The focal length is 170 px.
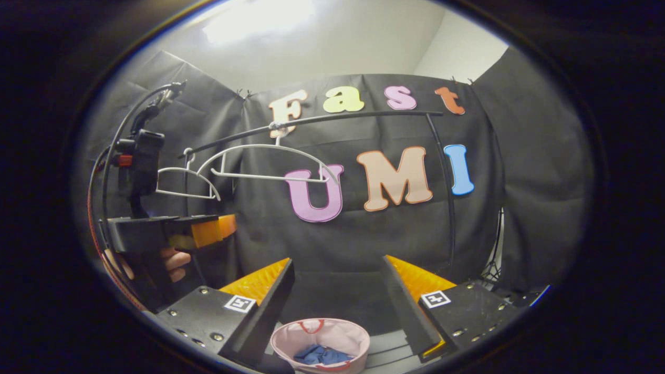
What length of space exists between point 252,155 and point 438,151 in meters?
0.851

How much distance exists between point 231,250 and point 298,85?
4.104 ft

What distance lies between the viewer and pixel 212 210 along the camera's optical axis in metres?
0.695

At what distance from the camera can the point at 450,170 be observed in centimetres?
73.6

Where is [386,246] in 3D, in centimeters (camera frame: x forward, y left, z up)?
(71.2, -25.5, -31.3)

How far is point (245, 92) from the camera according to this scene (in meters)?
1.034

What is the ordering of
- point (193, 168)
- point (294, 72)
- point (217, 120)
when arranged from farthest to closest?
point (294, 72)
point (217, 120)
point (193, 168)

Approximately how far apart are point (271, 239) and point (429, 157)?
955 mm

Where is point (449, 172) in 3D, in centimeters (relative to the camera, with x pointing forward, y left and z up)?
(73.6, -62.7, 9.5)

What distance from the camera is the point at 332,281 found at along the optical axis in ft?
2.290

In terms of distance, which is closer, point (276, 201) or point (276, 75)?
point (276, 201)

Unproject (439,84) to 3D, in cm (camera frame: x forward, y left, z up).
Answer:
(82.9, -79.9, 88.2)

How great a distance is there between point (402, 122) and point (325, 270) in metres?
0.974

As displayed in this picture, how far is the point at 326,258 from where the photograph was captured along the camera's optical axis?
0.735 metres

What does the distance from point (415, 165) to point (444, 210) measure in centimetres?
30.9

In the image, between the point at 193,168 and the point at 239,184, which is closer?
the point at 193,168

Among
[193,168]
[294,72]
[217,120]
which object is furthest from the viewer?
[294,72]

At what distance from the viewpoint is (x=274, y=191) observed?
2.731ft

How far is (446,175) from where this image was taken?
0.420 meters

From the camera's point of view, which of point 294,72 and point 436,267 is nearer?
point 436,267

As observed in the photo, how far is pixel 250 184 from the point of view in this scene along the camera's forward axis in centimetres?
82.9

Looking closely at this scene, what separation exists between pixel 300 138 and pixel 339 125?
0.228 meters

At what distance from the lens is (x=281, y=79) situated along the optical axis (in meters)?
1.042
